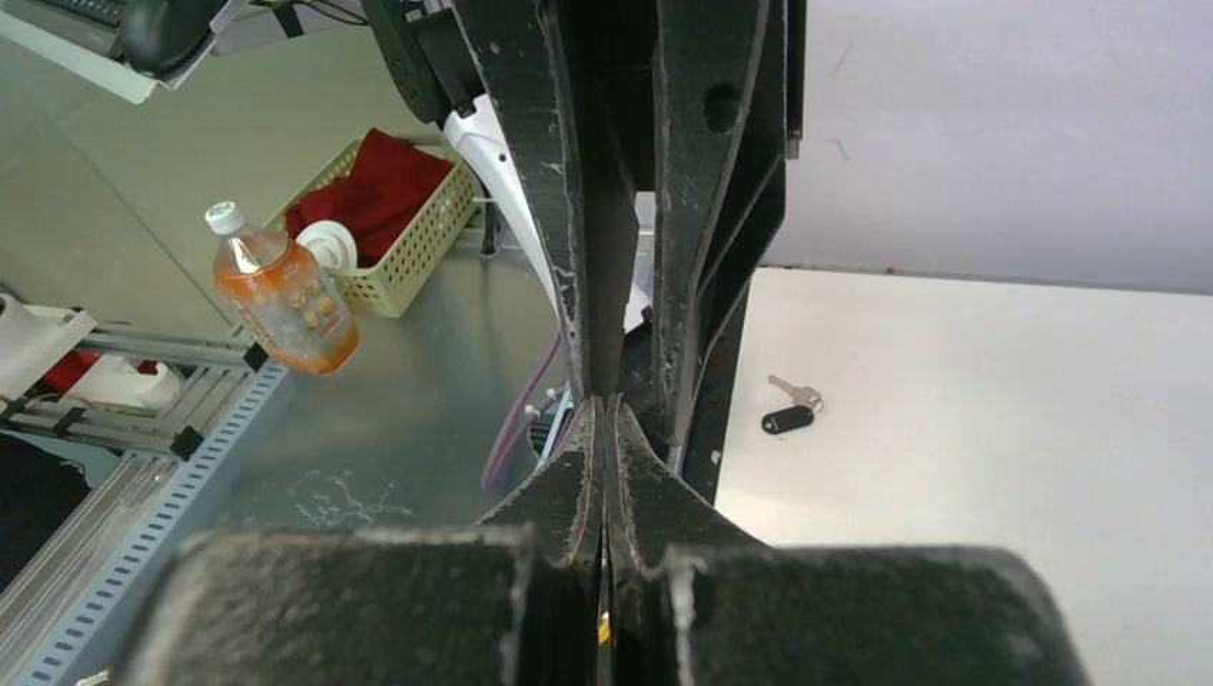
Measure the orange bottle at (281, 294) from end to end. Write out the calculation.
Actual size ≈ 19.7 cm
Edge pixels: (212, 207), (338, 365)
Apparent size = √((338 - 212)² + (365 - 207)²) = 202 px
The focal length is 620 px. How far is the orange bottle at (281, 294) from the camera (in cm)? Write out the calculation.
Depth = focal length · actual size / apparent size = 620 · 19.7 / 202 = 60.5 cm
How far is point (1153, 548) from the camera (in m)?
0.454
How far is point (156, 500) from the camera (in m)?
0.606
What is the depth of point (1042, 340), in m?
0.593
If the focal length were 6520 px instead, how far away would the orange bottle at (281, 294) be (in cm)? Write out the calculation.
Depth = focal length · actual size / apparent size = 6520 · 19.7 / 202 = 635.9 cm
